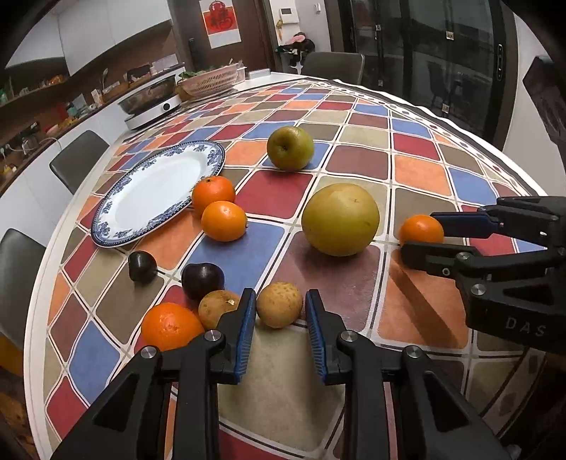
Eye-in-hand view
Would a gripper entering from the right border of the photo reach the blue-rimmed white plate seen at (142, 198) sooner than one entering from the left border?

no

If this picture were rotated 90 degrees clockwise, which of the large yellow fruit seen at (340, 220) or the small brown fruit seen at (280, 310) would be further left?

the small brown fruit

